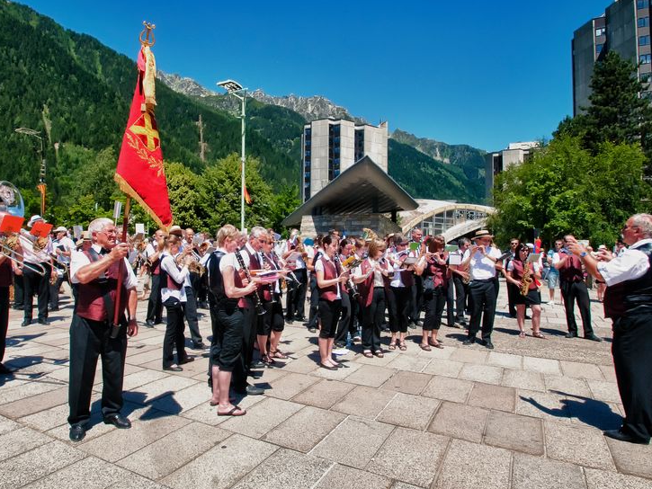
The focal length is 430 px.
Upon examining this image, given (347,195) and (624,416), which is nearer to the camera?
(624,416)

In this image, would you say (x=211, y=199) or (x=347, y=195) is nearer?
(x=347, y=195)

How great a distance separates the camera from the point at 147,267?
29.1 feet

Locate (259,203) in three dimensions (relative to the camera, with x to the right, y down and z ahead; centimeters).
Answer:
(-725, -441, 4573)

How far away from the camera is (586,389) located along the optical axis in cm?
583

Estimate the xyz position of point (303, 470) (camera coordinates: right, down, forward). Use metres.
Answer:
(-0.18, 1.76, 3.37)

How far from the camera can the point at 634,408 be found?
13.8 ft

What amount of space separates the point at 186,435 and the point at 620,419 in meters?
4.45

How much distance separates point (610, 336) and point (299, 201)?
5560 cm

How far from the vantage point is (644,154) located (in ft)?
112

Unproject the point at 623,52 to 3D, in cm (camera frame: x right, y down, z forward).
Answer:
(3801, -2474, 5862)

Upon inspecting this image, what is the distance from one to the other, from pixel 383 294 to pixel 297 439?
13.1 ft

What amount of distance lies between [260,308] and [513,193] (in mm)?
32531

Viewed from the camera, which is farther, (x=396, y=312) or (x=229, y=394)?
(x=396, y=312)

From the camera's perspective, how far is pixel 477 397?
5.30 metres

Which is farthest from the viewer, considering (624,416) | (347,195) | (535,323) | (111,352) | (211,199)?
(211,199)

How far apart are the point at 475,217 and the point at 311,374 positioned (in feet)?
248

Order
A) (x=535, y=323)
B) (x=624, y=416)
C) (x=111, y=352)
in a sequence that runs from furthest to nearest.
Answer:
(x=535, y=323)
(x=624, y=416)
(x=111, y=352)

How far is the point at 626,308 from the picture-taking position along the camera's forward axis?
4.24 m

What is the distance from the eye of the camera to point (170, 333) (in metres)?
5.91

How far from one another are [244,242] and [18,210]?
2.93 meters

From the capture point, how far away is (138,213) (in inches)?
1671

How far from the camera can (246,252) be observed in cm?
495
